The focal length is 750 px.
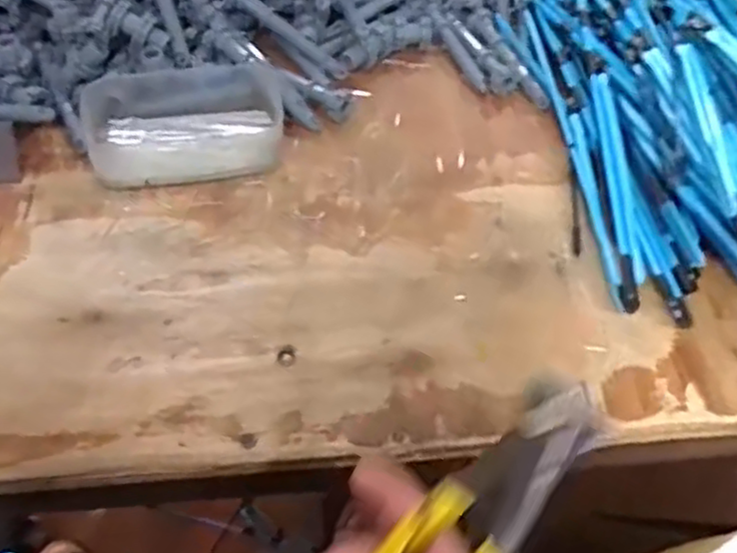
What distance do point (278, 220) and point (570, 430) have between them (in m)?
0.260

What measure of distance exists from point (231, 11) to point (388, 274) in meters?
0.230

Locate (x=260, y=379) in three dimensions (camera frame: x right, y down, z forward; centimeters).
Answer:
(-5.7, 5.5, 39.8)

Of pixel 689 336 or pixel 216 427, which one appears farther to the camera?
pixel 689 336

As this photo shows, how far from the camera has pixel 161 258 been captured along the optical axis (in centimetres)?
44.3

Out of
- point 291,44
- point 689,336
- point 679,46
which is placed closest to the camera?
point 689,336

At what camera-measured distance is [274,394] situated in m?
0.392

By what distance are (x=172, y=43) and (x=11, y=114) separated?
0.113 m

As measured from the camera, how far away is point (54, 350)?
0.403 meters

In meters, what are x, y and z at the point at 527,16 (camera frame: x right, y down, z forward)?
(0.118, -0.194, 0.558)

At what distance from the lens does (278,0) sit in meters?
0.551

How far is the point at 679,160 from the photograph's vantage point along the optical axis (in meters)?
0.431

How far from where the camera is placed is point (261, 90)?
487mm

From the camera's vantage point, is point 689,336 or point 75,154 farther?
point 75,154

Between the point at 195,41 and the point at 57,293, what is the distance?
205mm

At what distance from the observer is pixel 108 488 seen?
37.9 cm

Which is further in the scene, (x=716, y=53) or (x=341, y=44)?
(x=341, y=44)

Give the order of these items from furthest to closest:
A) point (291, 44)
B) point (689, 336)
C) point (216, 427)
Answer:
point (291, 44) > point (689, 336) > point (216, 427)

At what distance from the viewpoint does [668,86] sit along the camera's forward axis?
46.5 centimetres

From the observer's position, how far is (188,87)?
52.5 cm

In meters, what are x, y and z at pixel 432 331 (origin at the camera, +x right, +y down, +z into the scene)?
(0.036, 0.031, 0.420)

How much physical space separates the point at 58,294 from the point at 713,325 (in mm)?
373

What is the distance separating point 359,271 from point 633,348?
0.524 feet
